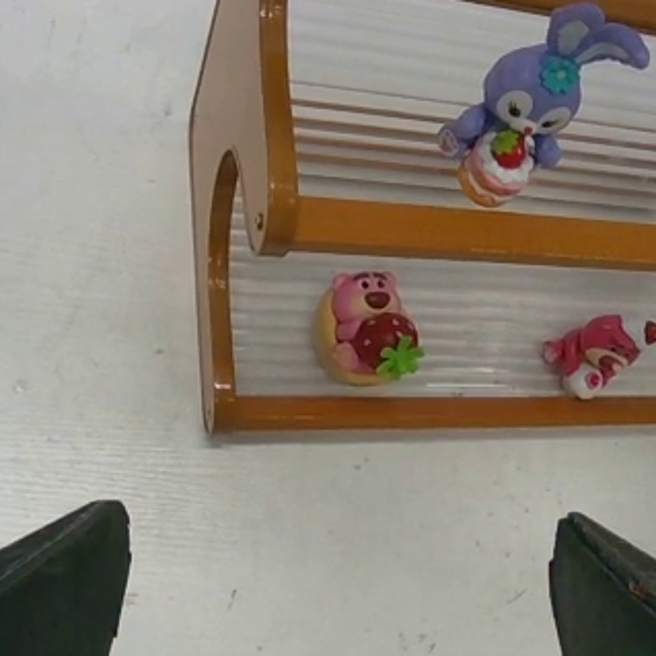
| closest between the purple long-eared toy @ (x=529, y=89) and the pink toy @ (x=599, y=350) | purple long-eared toy |
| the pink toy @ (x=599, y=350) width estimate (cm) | 3.2 |
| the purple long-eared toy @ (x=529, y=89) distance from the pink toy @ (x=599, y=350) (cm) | 20.9 |
